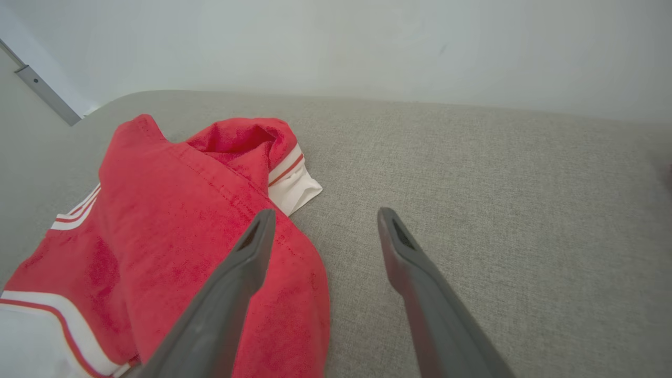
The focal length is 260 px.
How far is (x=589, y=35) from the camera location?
282 mm

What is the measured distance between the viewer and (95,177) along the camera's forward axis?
271 millimetres

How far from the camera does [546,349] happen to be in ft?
0.399

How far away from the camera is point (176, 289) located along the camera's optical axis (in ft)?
0.449

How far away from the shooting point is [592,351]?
117mm

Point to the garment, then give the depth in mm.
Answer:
(174, 231), 158 mm

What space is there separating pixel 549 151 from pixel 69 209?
45.0 cm

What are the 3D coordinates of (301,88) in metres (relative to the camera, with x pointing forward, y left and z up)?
(0.485, 0.068, 0.227)

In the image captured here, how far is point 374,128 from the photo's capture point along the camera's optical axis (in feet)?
0.845

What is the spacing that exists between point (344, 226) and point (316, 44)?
0.365m

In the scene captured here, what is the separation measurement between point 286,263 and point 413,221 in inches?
3.60

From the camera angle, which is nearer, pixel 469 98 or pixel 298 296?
pixel 298 296

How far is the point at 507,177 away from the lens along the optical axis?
190mm

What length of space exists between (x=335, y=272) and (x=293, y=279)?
33 millimetres

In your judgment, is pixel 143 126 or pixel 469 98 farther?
pixel 469 98

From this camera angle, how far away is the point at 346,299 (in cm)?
15.1

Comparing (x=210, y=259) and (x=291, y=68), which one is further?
(x=291, y=68)

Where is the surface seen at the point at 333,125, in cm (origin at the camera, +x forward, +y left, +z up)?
(26.9, 0.4, 8.7)
